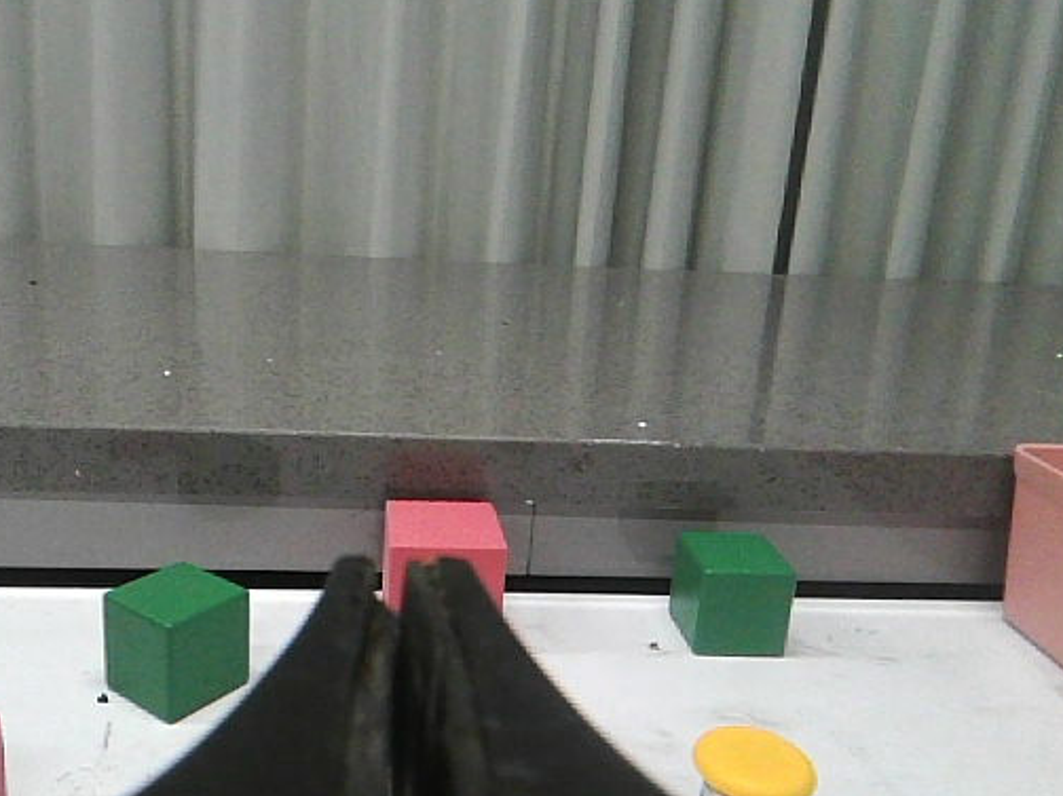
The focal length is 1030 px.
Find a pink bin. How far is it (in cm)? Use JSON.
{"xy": [1049, 543], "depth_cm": 55.2}
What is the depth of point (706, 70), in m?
1.165
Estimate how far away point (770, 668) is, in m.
0.537
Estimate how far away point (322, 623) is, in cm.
10.3
